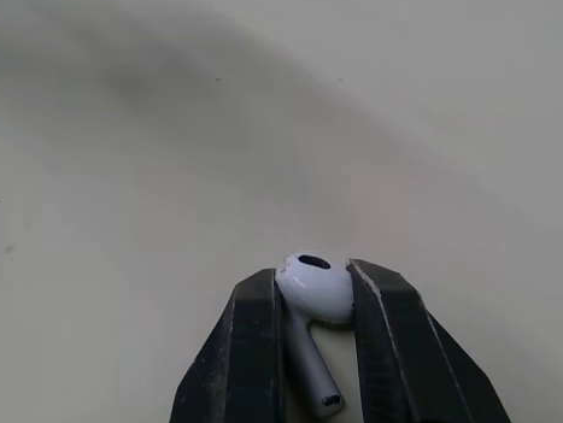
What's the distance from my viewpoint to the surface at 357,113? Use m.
0.140 meters

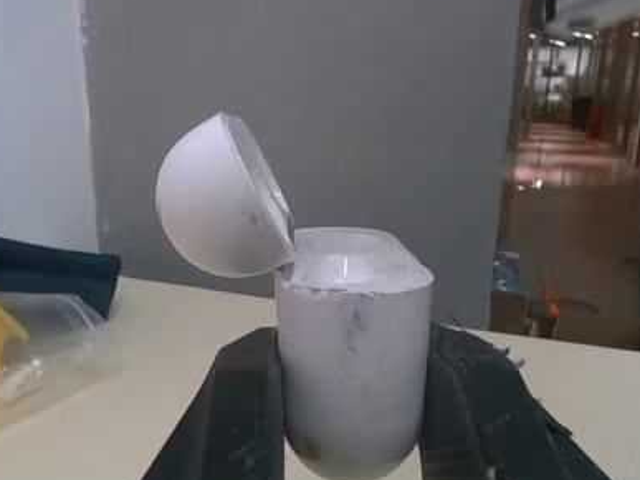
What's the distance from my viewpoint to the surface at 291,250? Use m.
0.082 meters

